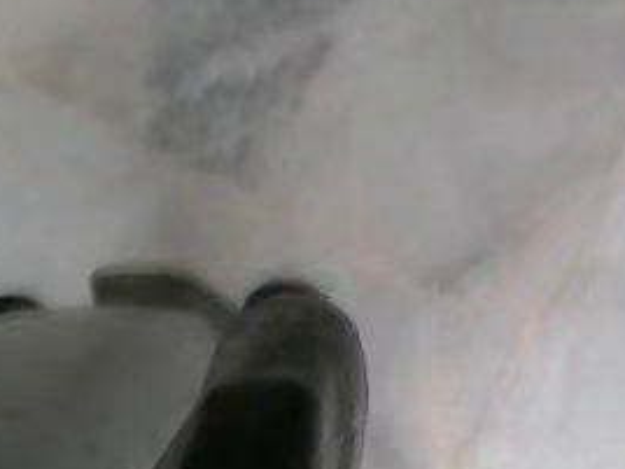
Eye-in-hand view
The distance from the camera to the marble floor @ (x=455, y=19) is 62.2 cm.
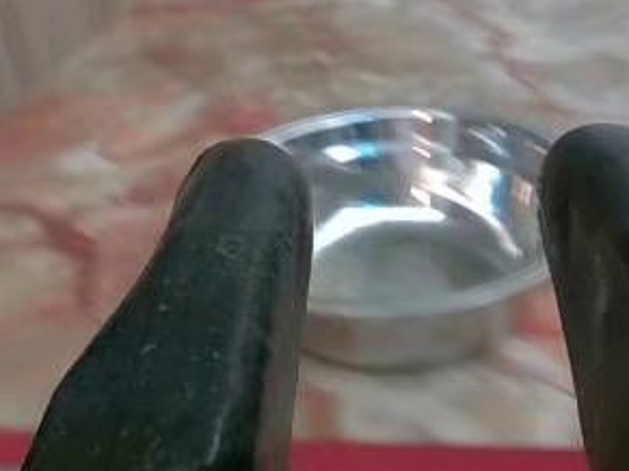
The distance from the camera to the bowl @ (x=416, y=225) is 36.3 cm.
